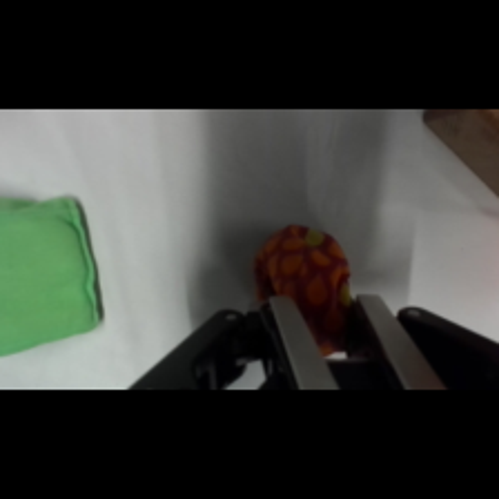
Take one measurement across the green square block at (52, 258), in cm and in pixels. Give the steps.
Physical size ≈ 8.1 cm
Edges: (52, 199), (52, 339)
Size in pixels = 339 − 199 = 140 px
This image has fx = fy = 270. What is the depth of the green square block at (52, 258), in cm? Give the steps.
Distance = focal length × physical size / size in pixels = 270 × 8.1 / 140 = 15.6 cm
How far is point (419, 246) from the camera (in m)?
0.17
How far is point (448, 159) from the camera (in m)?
0.16
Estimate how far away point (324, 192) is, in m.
0.16
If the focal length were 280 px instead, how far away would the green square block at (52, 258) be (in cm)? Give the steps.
Distance = focal length × physical size / size in pixels = 280 × 8.1 / 140 = 16.2 cm
